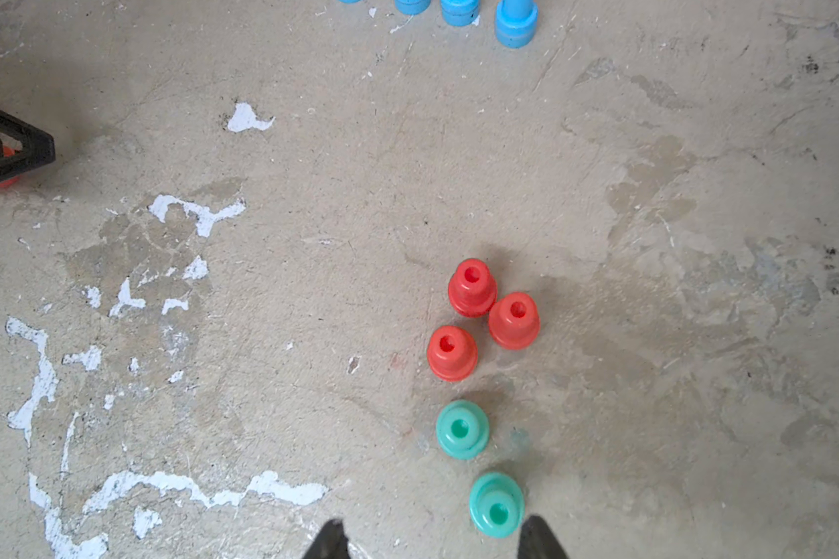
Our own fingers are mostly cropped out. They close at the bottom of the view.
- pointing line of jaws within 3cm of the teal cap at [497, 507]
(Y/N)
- N.
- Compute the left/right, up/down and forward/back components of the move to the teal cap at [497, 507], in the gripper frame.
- Right by 2.8cm, down by 7.7cm and forward by 7.2cm.
